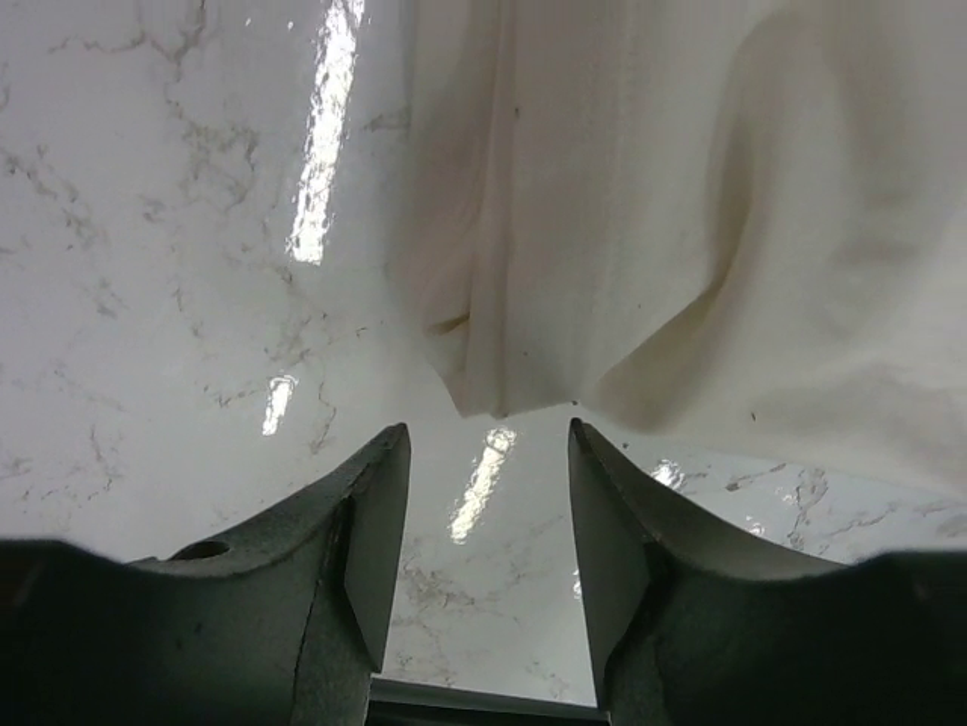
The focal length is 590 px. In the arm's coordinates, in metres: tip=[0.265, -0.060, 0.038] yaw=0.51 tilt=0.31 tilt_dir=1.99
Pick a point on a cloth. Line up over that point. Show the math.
Cloth: pixel (689, 207)
Going straight down, the gripper lands at: (483, 375)
Gap right in the picture ≈ 0.044 m
Gap up in the picture ≈ 0.057 m
Picture right, in the arm's axes = (cos(yaw), sin(yaw)) = (cos(0.51), sin(0.51)) = (0.873, 0.488)
Picture up, in the arm's axes = (-sin(yaw), cos(yaw)) = (-0.488, 0.873)
Move = gap right × picture right + gap up × picture up = 0.044 × (0.873, 0.488) + 0.057 × (-0.488, 0.873) = (0.011, 0.071) m
Target = tip + move = (0.265, -0.060) + (0.011, 0.071) = (0.276, 0.011) m
Distance to move = √(0.011² + 0.071²) = 0.072 m
Lined up before moving (within 0.02 m)? 0.072 ≥ 0.02, so no
